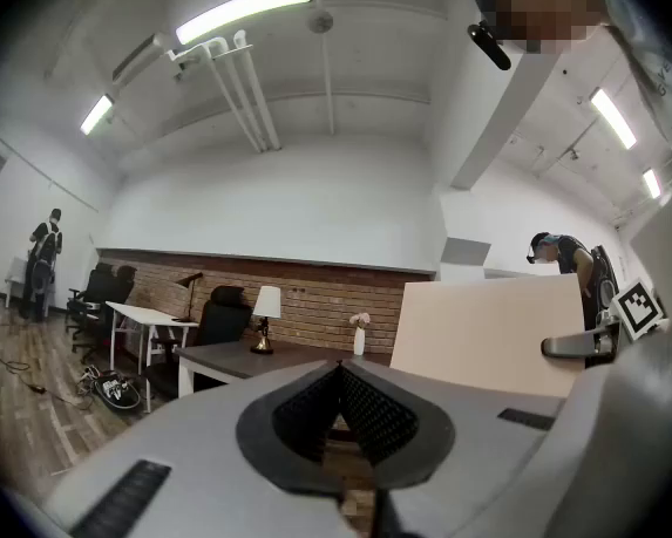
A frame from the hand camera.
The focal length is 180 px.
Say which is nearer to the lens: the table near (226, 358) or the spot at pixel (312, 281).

The table near (226, 358)

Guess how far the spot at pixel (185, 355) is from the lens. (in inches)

23.4 in

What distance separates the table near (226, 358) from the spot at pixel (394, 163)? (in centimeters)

214.4 cm

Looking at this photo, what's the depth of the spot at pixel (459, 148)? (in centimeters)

109.7 cm

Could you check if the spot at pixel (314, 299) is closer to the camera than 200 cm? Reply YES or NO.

YES

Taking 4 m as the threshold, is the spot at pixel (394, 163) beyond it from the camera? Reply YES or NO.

NO

